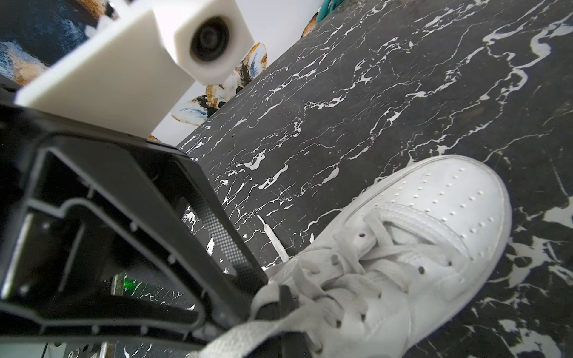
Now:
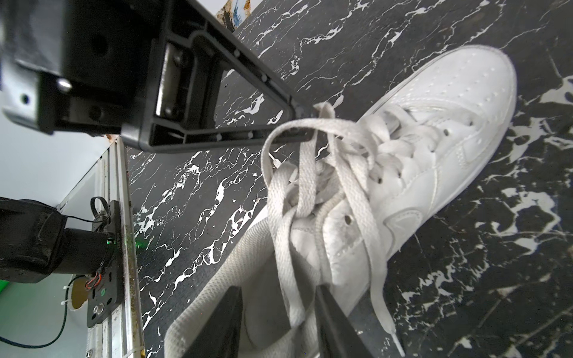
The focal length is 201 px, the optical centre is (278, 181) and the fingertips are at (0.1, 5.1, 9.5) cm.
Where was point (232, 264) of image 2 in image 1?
out of view
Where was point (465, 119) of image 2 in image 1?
[442, 260]
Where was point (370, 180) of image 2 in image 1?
[325, 326]
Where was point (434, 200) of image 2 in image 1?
[411, 337]
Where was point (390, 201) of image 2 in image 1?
[350, 350]
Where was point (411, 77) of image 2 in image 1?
[399, 176]
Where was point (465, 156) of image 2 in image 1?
[445, 295]
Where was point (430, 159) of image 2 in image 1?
[401, 301]
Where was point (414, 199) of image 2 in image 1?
[382, 343]
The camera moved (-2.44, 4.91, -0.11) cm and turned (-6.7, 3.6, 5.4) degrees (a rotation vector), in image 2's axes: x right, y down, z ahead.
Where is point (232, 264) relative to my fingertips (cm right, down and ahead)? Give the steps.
Same point in image 1: out of view, so can't triangulate
Depth: about 13.0 cm
Right of the camera: about -3.0 cm
Down from the camera: about 5.0 cm
From the fingertips = (right, down, depth) - fingertips = (-3.0, 5.0, 13.0) - (0.1, 5.1, 9.5) = (-3.1, -0.1, 3.5) cm
Would the fingertips close on that exact spot? no
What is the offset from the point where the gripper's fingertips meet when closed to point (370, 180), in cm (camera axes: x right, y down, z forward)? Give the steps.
Same point in image 1: (325, 326)
Lens distortion: small
Without the rotation = (325, 326) rotated by (6.7, -3.6, -5.4) degrees = (320, 287)
Disparity in y = 287 - 180 = 107 px
Pixels from centre = 287 - 181 = 106 px
Depth = (focal length * move down - pixels from centre * move ahead) / disparity = (201 * 4.91 - 106 * (-0.11)) / 107 = (986.91 - (-11.66)) / 107 = 998.57 / 107 = 9.3 cm
Right of the camera = (x - centre x) * depth / focal length = (370 - 278) * 9.3 / 201 = 4.3 cm
Down from the camera = (y - centre y) * depth / focal length = (180 - 181) * 9.3 / 201 = 0.0 cm
From the fingertips = (right, down, depth) - fingertips = (4.3, 0.0, 9.3) - (0.1, 5.1, 9.5) = (4.2, -5.1, -0.2) cm
Would the fingertips close on that exact spot? no
